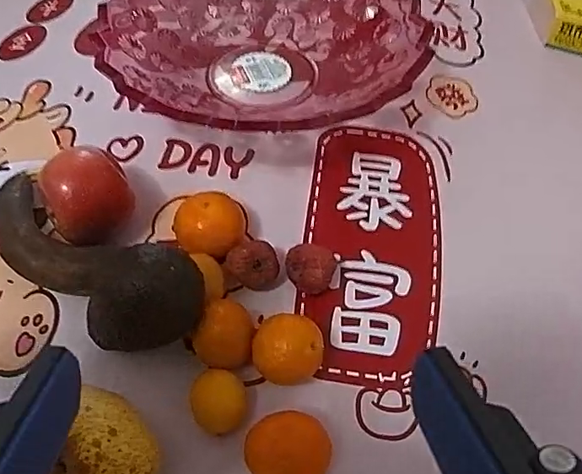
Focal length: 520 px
The point at [187, 373] lies at roughly 295 millimetres from the camera.
The point at [410, 113] lies at roughly 425 millimetres from the camera.
The point at [266, 223] lies at roughly 357 millimetres from the camera.
The point at [123, 111] lies at roughly 412 millimetres from the camera.
The point at [118, 127] lies at roughly 400 millimetres from the camera.
The point at [146, 160] lies at roughly 382 millimetres from the camera.
